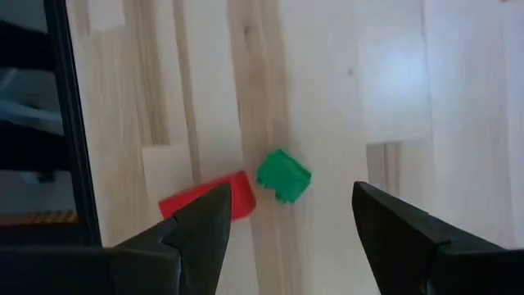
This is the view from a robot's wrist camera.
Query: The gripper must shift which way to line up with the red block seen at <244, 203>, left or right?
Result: left
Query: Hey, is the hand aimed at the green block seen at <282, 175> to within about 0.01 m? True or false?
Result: false
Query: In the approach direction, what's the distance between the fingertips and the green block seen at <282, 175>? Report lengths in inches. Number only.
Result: 2.3
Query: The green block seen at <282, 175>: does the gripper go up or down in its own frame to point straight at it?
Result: down
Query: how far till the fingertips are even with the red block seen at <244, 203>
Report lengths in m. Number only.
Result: 0.062
